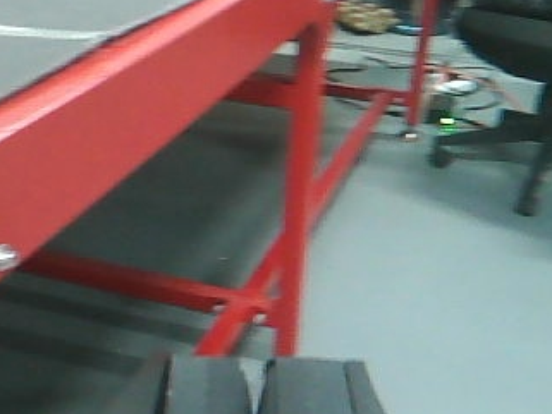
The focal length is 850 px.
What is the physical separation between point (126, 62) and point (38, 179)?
0.15m

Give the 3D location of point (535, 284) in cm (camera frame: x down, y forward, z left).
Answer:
(17.3, 191.6, -57.5)

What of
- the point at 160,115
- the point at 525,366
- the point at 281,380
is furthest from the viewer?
the point at 525,366

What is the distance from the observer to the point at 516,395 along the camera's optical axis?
1576 millimetres

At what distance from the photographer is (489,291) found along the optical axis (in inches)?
72.82

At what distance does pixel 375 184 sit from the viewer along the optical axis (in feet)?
7.81

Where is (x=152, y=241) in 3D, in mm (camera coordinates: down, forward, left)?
(83, 2030, 298)

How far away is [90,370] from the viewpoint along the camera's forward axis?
159.9cm

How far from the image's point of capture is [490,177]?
2.44 metres

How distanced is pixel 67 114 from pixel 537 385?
1.28 m

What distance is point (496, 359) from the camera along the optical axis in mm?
1646

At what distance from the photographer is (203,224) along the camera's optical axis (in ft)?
6.95

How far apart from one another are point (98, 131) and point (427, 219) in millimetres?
1652

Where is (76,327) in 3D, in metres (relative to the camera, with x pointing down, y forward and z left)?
(0.245, 1.710, 0.406)

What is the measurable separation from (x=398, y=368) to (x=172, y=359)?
5.091 ft

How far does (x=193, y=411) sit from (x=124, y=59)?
1.902 ft

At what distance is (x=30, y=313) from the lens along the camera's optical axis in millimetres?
1732

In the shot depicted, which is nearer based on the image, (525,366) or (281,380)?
(281,380)

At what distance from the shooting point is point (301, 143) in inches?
49.95

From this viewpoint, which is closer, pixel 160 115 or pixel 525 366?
pixel 160 115

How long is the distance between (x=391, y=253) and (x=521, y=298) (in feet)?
1.01

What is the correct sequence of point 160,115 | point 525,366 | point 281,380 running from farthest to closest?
point 525,366
point 160,115
point 281,380
